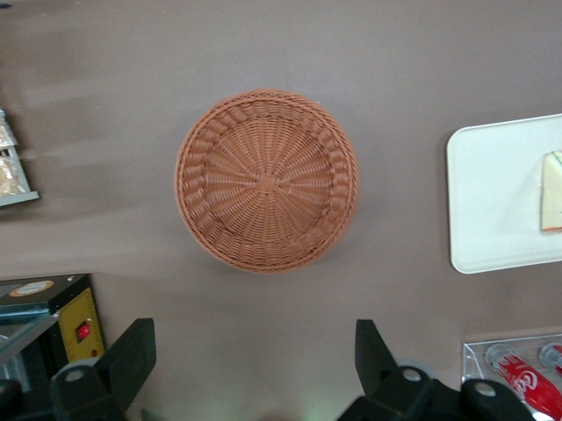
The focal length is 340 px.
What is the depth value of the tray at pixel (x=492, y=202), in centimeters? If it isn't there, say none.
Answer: 60.7 cm.
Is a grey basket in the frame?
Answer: No.
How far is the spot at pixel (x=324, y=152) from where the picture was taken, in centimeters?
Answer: 57.0 cm.
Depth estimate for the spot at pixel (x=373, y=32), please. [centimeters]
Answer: 54.8 cm.
